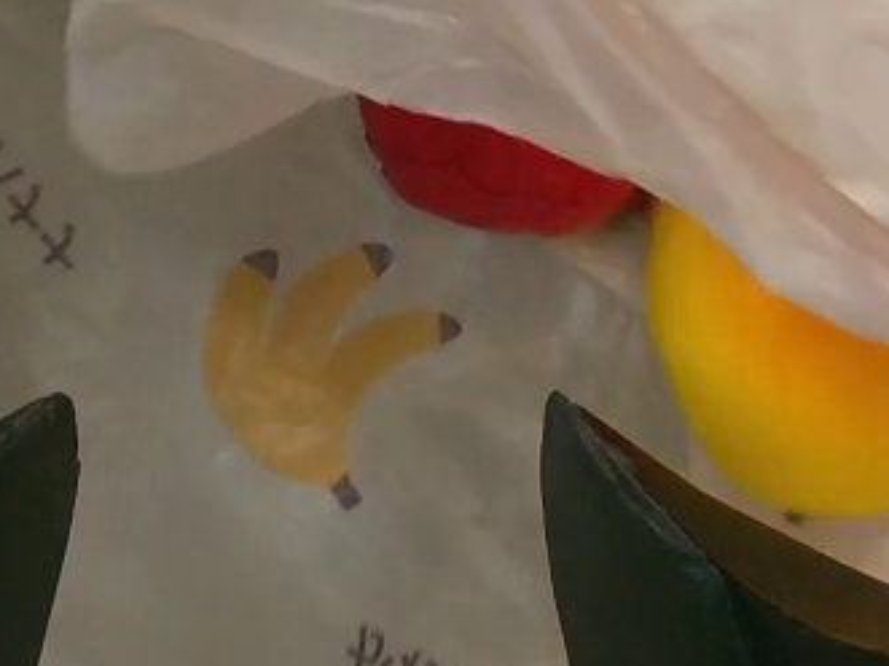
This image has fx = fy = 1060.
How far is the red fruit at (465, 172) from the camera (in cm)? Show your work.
True span ≈ 5.1 cm
Edges: (367, 139), (606, 219)
Span in the image = √((606 − 367)² + (219 − 139)²) = 252 px
Depth = focal length × true span ÷ span in the image = 1060 × 5.1 ÷ 252 = 21.5 cm
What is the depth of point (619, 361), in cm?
24.8
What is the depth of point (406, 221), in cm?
25.1
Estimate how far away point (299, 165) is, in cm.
25.3
